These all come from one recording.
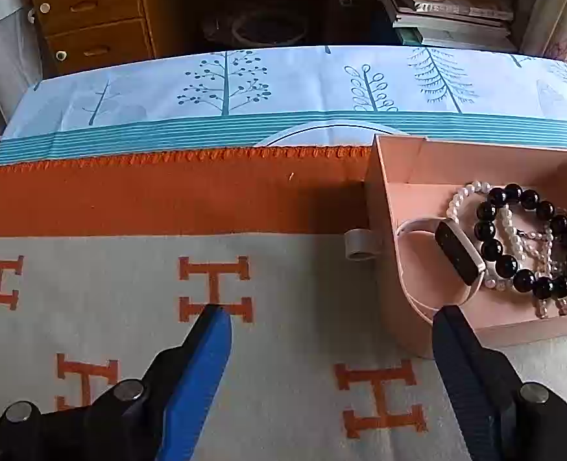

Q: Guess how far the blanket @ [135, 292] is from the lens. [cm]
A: 24.4 centimeters
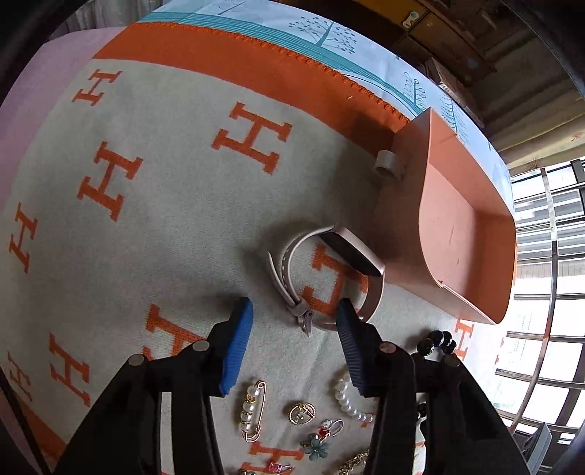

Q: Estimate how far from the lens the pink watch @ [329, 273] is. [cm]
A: 14.2 centimeters
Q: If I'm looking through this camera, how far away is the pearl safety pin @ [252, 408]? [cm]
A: 11.7 centimeters
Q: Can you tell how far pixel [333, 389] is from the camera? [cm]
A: 13.5 centimeters
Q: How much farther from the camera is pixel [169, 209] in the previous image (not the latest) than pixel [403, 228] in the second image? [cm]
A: 15.8 centimeters
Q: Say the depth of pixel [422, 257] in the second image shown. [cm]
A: 10.5 centimeters
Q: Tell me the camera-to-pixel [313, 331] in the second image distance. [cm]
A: 13.5 centimeters
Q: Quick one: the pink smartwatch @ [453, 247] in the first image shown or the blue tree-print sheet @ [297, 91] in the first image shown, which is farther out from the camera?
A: the blue tree-print sheet
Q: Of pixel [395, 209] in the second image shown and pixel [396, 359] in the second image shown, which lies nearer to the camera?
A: pixel [396, 359] in the second image shown
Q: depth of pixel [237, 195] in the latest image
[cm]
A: 13.1 centimeters
